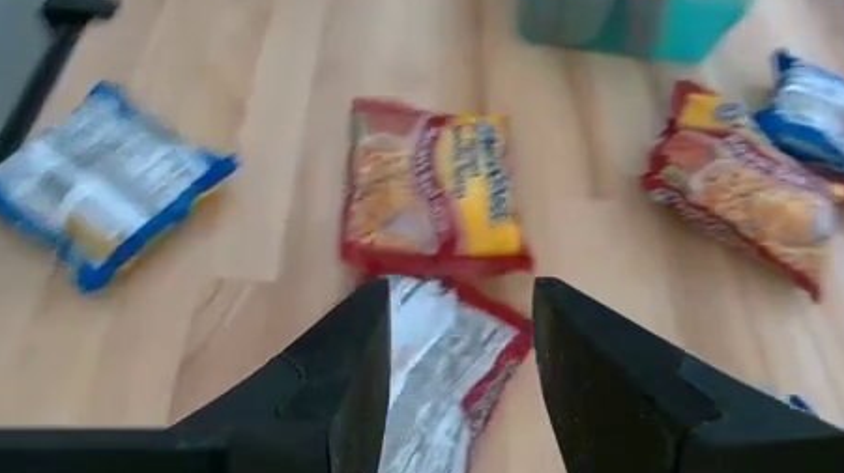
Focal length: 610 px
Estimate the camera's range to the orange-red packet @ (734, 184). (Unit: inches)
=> around 15.2 inches
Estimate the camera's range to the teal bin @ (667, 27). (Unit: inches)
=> around 19.3 inches
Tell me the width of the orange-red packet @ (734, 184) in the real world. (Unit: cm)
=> around 7.0 centimeters
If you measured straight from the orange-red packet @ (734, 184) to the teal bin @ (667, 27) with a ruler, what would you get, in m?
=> around 0.166 meters
